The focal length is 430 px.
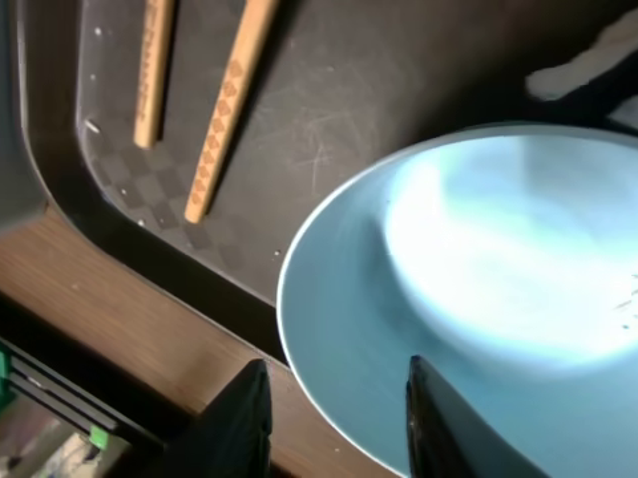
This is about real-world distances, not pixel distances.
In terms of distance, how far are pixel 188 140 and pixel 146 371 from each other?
6.33 inches

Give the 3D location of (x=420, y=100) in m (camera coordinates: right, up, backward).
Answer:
(0.029, 0.040, -0.124)

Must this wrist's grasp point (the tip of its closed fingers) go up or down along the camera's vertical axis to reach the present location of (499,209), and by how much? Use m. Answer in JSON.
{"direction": "up", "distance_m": 0.043}

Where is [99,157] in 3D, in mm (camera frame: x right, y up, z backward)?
(-91, 34, -180)

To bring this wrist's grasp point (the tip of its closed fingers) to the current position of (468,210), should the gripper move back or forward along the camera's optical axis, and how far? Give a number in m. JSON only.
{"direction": "forward", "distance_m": 0.034}

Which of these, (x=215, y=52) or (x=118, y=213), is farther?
(x=118, y=213)

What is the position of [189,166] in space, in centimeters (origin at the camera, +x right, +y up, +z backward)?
(-5.0, 2.8, -16.6)

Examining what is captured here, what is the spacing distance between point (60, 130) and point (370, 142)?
0.126 m

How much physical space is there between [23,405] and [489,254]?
1.113ft

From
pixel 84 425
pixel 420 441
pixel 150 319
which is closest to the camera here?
pixel 420 441

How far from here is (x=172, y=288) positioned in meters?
0.185

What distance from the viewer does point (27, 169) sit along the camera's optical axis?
0.615 ft

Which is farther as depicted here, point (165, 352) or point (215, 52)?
point (165, 352)

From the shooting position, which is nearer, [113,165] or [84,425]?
[113,165]

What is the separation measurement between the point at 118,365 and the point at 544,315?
23.9cm

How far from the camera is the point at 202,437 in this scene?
6.2 cm

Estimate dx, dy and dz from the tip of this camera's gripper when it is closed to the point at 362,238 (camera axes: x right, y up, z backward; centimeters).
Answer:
(1.2, 3.5, -4.5)

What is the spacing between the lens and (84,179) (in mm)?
187

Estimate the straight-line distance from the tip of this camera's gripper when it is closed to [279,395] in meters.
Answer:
0.138

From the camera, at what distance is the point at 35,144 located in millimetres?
171

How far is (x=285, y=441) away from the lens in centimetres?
24.3

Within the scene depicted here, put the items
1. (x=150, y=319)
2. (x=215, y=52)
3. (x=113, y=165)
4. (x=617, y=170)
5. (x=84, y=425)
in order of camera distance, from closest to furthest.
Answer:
(x=617, y=170) < (x=215, y=52) < (x=113, y=165) < (x=150, y=319) < (x=84, y=425)

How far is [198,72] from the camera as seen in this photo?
14.5 centimetres

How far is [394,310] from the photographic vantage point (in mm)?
152

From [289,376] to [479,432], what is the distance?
0.161 meters

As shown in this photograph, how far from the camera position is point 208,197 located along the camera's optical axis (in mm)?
164
